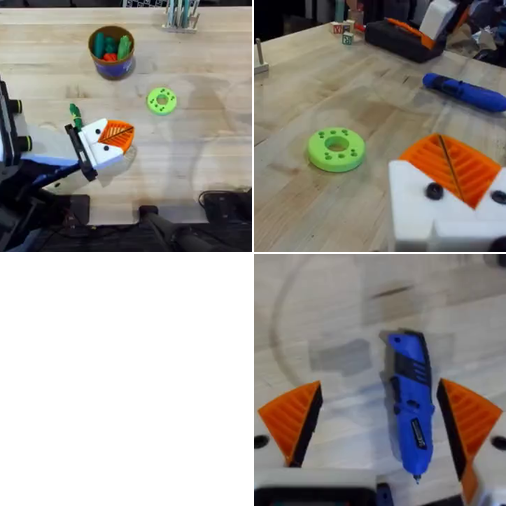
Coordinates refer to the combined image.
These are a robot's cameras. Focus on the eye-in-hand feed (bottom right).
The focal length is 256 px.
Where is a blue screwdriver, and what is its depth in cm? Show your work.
Position in the image: (413, 415)
Opposite edges: (394, 408), (432, 405)
Apparent size = sqrt((432 - 394)^2 + (408 - 405)^2) = 38 px
Real size ≈ 4.9 cm
Distance from the camera = focal length * real size / apparent size = 256 * 4.9 / 38 = 33.0 cm
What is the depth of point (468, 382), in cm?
37.0
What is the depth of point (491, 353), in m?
0.364
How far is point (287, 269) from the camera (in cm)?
29.2
